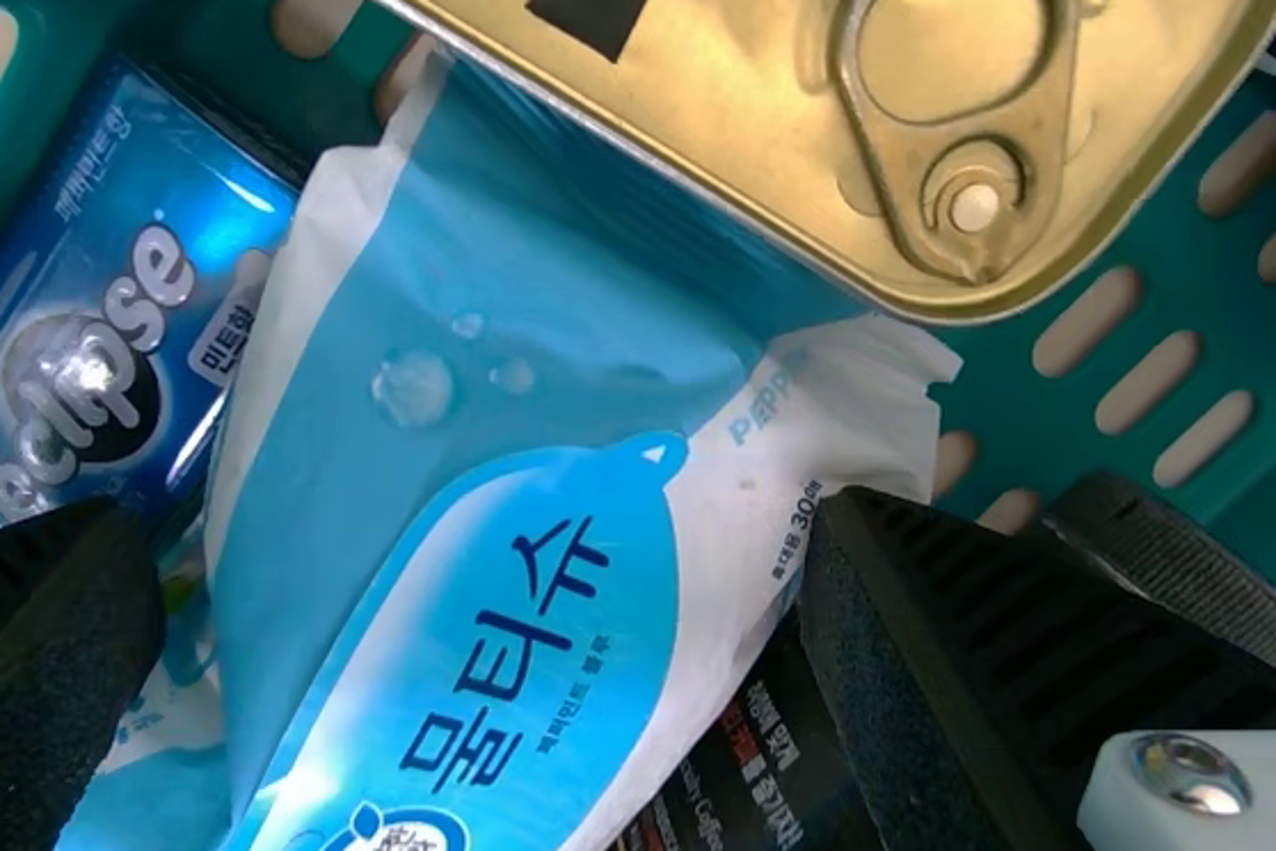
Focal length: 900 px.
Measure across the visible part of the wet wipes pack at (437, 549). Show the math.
Actual size ≈ 7.3 cm
Edges: (228, 425), (715, 715)
Size in the image = √((715 − 228)² + (715 − 425)²) = 567 px
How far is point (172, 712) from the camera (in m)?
0.113
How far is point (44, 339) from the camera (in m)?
0.120
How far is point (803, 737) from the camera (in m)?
0.121
